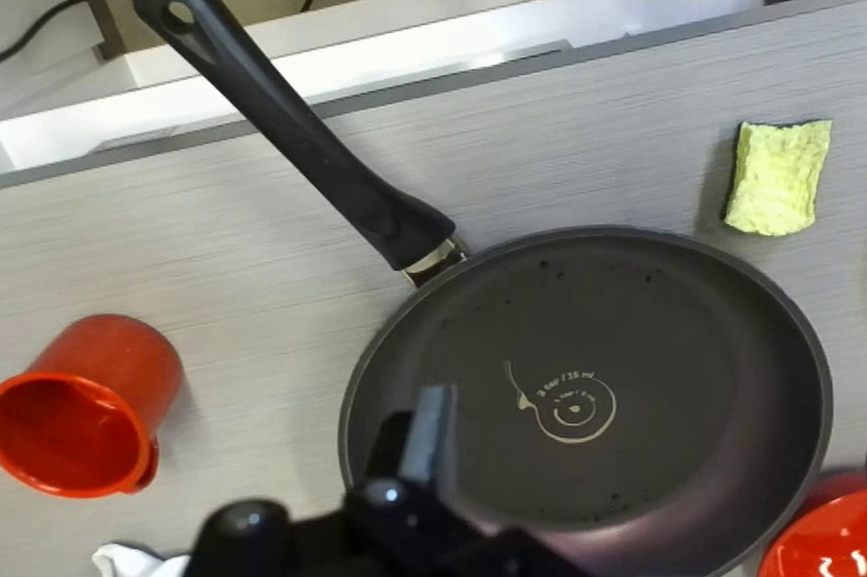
Does the sponge at <779, 179> fit in 4 cm of space side to side? (yes/no) -> No.
Estimate the true distance between the mug at <84, 407> and the sponge at <779, 179>. Measure in cm. Just the number. -> 45.9
